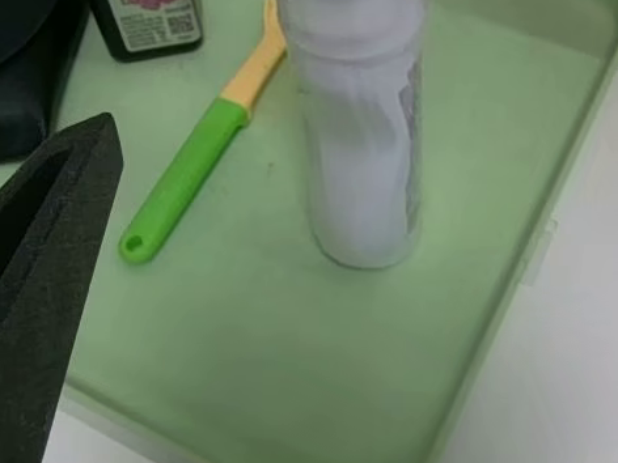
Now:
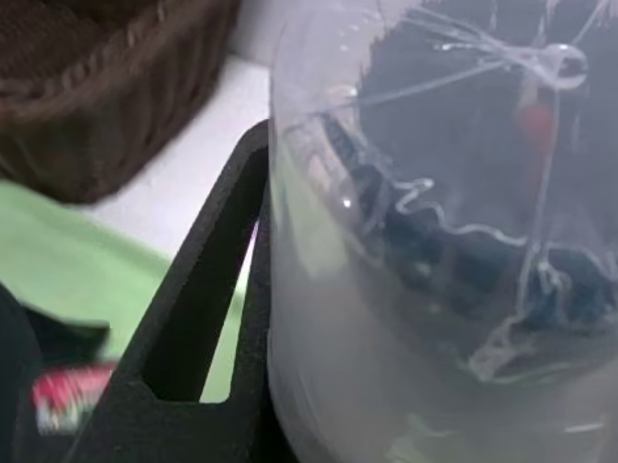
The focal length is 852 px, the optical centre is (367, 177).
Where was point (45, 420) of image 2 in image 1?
out of view
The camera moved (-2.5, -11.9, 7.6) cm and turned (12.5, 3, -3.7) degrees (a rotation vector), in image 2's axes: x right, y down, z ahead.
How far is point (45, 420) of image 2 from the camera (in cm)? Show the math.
In image 1: out of view, so can't triangulate
Depth ≈ 25.3 cm
